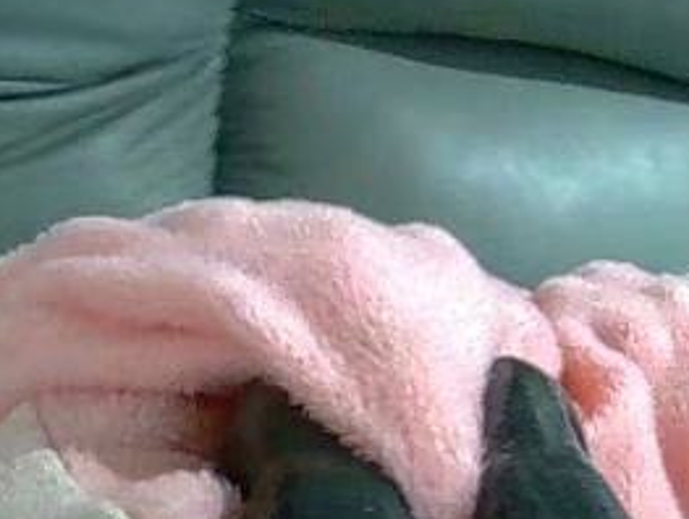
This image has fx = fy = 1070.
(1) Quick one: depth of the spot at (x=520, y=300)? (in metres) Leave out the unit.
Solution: 0.119
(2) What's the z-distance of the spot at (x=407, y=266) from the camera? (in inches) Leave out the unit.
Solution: 3.8
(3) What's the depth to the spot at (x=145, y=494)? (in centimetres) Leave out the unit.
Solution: 7.7
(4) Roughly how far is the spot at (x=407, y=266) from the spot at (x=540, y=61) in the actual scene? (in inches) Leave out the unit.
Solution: 32.6
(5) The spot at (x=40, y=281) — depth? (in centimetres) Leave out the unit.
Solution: 10.6
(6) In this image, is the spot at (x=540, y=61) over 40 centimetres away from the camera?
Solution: yes
